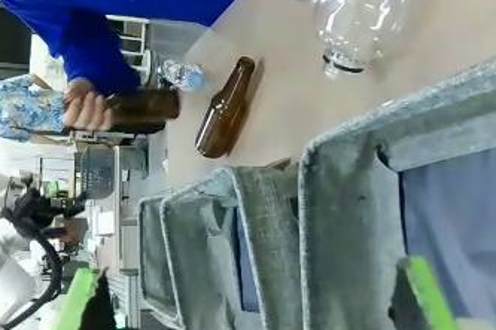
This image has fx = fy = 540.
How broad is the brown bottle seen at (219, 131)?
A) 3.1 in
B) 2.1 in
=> B) 2.1 in
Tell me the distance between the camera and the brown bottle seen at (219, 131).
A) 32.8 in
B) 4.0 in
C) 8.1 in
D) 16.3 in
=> A) 32.8 in
